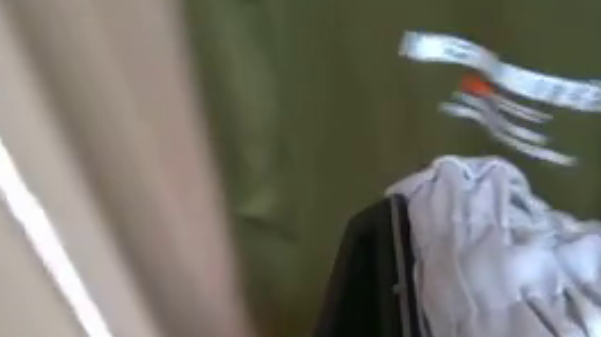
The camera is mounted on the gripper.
[request] i need the depth for pixel (287,39)
Report lengths in centimeters. Leave out the unit.
[reply] 56
[request] i need the depth for pixel (108,319)
Report lengths in centimeters. Leave out the unit.
[reply] 73
[request] i need the depth for pixel (1,69)
Report lengths in centimeters. Leave out the unit.
[reply] 57
[request] i need the depth for pixel (176,201)
Report lengths in centimeters. Leave out the unit.
[reply] 69
[request] i need the depth for pixel (133,101)
Report lengths in centimeters. Leave out the unit.
[reply] 63
[request] i need the depth for pixel (294,208)
Report lengths in centimeters. Leave out the unit.
[reply] 66
[request] Estimate depth: pixel (151,178). Report lengths in centimeters. Leave out the unit.
[reply] 67
[request] What distance is there between pixel (287,39) and pixel (294,208)? Report lengths in centimeters. Leave out the unit.
[reply] 16
